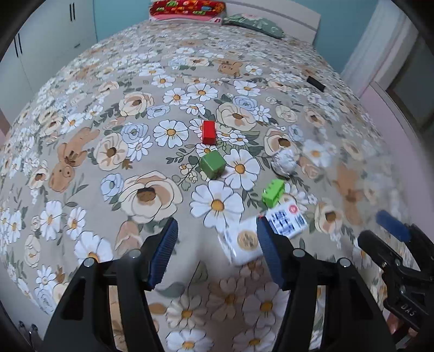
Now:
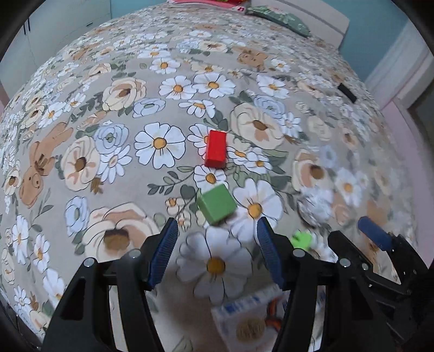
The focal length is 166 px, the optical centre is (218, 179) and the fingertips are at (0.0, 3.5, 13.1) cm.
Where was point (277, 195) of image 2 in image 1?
[254, 158]
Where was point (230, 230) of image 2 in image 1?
[225, 181]
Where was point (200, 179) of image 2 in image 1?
[200, 151]
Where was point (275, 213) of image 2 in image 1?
[255, 170]
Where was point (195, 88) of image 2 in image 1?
[189, 96]
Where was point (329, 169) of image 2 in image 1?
[296, 141]
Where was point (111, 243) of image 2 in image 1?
[142, 197]
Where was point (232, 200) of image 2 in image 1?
[223, 160]
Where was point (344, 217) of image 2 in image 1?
[313, 172]
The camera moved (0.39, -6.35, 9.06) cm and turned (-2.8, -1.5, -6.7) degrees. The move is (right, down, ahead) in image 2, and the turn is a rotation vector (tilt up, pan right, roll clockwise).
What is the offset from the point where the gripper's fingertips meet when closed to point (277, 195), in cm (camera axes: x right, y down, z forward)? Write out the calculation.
Match in image 1: (254, 158)
Lens distortion: small
Without the rotation = (254, 158) rotated by (2.8, 1.5, 6.7) degrees = (262, 154)
Parallax in y = 154 - 195 = -41 px
Pixels from centre = 154 - 179 = -25 px
Depth = (focal length × move down - pixels from centre × move ahead) / parallax = (166 × (-6.35) - (-25) × 9.06) / (-41) = (-1054.1 - (-226.5)) / (-41) = -827.6 / (-41) = 20.2 cm
Right of the camera ≈ 7.4 cm
Down from the camera ≈ 2.0 cm
Offset = (right, down, depth) - fingertips = (7.4, 2.0, 20.2) - (0.0, 3.5, 13.1) = (7.4, -1.5, 7.1) cm
Between the fingers? no
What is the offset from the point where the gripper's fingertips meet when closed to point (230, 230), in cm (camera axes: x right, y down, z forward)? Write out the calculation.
Match in image 1: (225, 181)
Lens distortion: small
Without the rotation = (225, 181) rotated by (2.8, 1.5, 6.7) degrees = (230, 174)
Parallax in y = 174 - 230 = -56 px
Pixels from centre = 174 - 179 = -5 px
Depth = (focal length × move down - pixels from centre × move ahead) / parallax = (166 × (-6.35) - (-5) × 9.06) / (-56) = (-1054.1 - (-45.3)) / (-56) = -1008.8 / (-56) = 18.0 cm
Right of the camera ≈ 1.3 cm
Down from the camera ≈ 5.7 cm
Offset = (right, down, depth) - fingertips = (1.3, 5.7, 18.0) - (0.0, 3.5, 13.1) = (1.3, 2.2, 4.9) cm
Between the fingers? no
